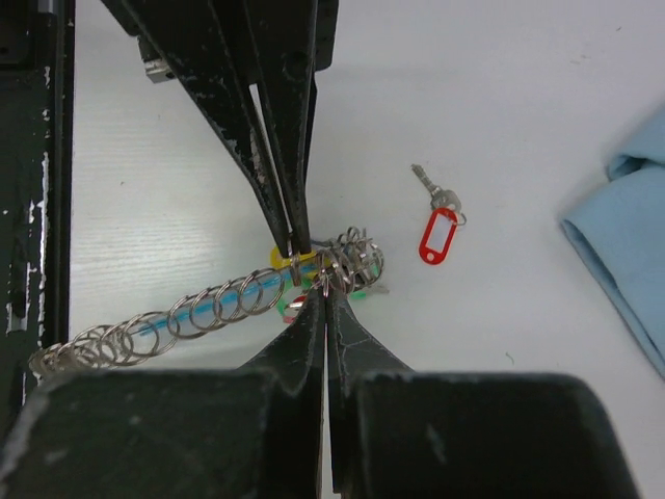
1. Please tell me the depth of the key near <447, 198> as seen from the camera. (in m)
I'd say 0.327 metres.
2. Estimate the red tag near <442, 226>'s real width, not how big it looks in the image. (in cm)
Maybe 2.2 centimetres.
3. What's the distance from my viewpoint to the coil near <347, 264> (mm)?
I'd say 173 millimetres.
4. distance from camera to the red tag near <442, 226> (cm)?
The camera is 32.0 centimetres from the red tag near <442, 226>.
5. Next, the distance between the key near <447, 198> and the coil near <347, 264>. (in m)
Somewhere around 0.183 metres.
